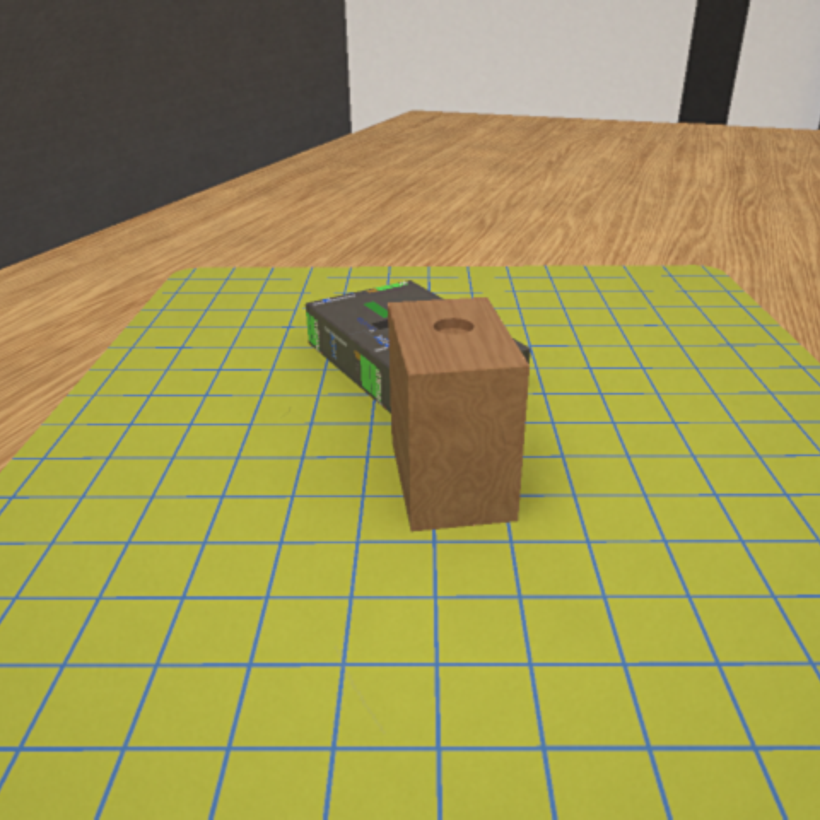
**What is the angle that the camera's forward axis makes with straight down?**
60 degrees

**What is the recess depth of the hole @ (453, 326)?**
0.4 cm

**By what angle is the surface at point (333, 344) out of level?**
90 degrees

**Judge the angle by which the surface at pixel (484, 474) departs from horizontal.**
90 degrees

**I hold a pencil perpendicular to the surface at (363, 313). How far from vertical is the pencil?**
0 degrees

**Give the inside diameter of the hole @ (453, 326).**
1.5 cm

